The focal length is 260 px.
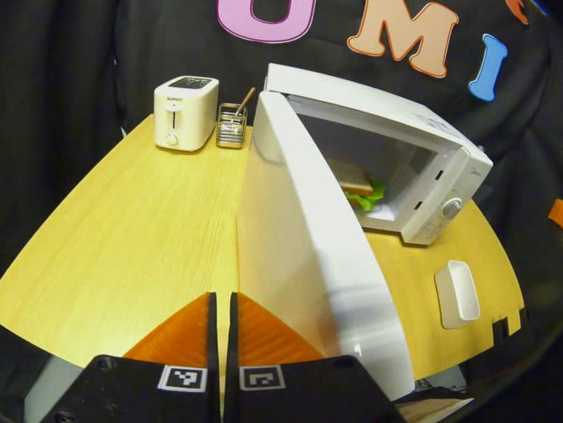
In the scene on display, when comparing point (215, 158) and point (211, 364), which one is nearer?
point (211, 364)

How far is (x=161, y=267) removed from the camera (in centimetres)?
33.0

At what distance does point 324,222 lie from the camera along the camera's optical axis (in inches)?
5.44

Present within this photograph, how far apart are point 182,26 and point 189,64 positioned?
5.69 inches

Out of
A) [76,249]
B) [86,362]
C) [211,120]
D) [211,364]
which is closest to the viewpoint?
[211,364]

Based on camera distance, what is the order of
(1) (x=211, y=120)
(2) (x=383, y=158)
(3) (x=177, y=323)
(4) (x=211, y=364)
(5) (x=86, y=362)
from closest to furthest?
(4) (x=211, y=364)
(3) (x=177, y=323)
(5) (x=86, y=362)
(2) (x=383, y=158)
(1) (x=211, y=120)

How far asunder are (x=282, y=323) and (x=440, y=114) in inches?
34.40

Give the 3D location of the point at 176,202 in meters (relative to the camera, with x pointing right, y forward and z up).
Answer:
(-0.189, 0.440, 0.016)

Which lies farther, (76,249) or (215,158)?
(215,158)

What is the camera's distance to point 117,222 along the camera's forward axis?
0.359 metres

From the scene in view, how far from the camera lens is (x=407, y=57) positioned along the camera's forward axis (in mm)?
559

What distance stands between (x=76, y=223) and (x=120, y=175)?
167 millimetres

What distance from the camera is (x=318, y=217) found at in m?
0.140

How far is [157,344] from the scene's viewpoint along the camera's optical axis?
83mm

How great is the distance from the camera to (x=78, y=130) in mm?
537

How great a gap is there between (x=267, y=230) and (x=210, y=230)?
221 millimetres

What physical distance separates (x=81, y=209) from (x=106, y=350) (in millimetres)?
280

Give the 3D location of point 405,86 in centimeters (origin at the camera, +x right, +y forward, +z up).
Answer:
(40.3, 63.3, 40.4)

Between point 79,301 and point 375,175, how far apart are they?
572 millimetres

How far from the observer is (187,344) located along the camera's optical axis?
3.49 inches

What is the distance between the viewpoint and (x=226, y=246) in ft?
1.310

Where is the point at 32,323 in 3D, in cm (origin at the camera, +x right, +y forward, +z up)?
(-29.2, 17.8, -17.8)

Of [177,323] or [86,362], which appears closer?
[177,323]
